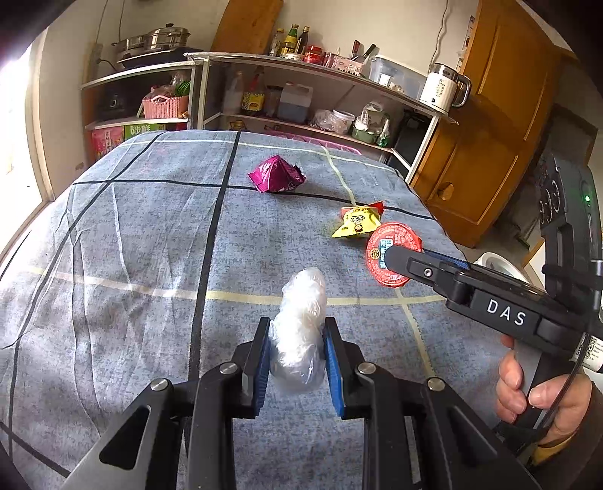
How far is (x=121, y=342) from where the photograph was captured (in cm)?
11.2

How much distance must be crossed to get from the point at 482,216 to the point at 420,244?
5.330 feet

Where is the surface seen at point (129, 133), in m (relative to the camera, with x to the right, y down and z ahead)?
(-0.853, -0.654, 0.793)

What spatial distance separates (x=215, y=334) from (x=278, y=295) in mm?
56

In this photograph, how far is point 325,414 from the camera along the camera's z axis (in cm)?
11.1

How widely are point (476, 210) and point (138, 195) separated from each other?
5.654 feet

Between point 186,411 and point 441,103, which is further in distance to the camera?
point 441,103

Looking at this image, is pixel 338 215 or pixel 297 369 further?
pixel 338 215

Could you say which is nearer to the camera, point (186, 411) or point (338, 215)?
point (186, 411)

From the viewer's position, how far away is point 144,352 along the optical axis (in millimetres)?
115

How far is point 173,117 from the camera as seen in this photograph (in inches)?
29.22

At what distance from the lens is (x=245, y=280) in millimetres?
173

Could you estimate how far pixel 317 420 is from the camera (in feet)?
0.352

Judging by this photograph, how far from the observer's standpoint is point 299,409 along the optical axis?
0.367 ft

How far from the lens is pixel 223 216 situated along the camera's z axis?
0.217 metres

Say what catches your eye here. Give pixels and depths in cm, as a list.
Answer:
- plastic wad (299, 332): 10.0 cm

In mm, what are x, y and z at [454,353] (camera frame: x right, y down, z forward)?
(141, 81, 163)
